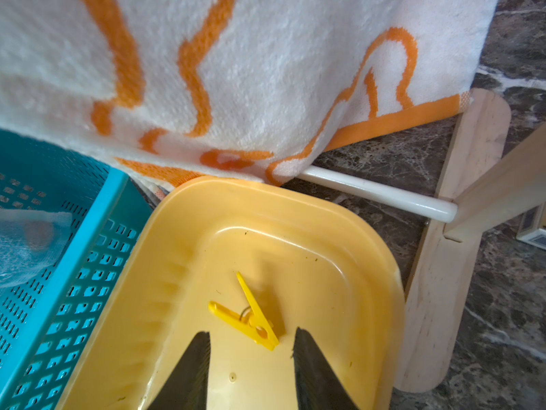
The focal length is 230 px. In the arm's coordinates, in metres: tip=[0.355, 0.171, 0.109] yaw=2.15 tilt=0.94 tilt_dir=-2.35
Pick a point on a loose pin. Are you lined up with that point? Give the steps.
Loose pin: at (255, 320)
Where the gripper would land if lowered straight down: (280, 336)
Error right in the image ≈ -0.017 m
Error up in the image ≈ 0.010 m
Image right, in the arm's axes = (cos(yaw), sin(yaw)) = (cos(2.15), sin(2.15)) = (-0.547, 0.837)
Image up, in the arm's axes = (-sin(yaw), cos(yaw)) = (-0.837, -0.547)
Move = error right × image right + error up × image up = -0.017 × (-0.547, 0.837) + 0.010 × (-0.837, -0.547) = (0.001, -0.020) m
New position = tip + move = (0.355, 0.171) + (0.001, -0.020) = (0.356, 0.151) m
Distance to move = √(0.001² + (-0.020)²) = 0.02002 m
Lined up (within 0.02 m)? 0.02002 ≥ 0.02, so no
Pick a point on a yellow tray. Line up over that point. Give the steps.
Yellow tray: at (277, 193)
Where the gripper would land if lowered straight down: (280, 336)
Error right in the image ≈ 0.010 m
Error up in the image ≈ 0.078 m
Image right, in the arm's axes = (cos(yaw), sin(yaw)) = (cos(2.15), sin(2.15)) = (-0.547, 0.837)
Image up, in the arm's axes = (-sin(yaw), cos(yaw)) = (-0.837, -0.547)
Move = error right × image right + error up × image up = 0.010 × (-0.547, 0.837) + 0.078 × (-0.837, -0.547) = (-0.071, -0.034) m
New position = tip + move = (0.355, 0.171) + (-0.071, -0.034) = (0.284, 0.137) m
Distance to move = √((-0.071)² + (-0.034)²) = 0.079 m
Lined up before the move (within 0.02 m)? 0.079 ≥ 0.02, so no
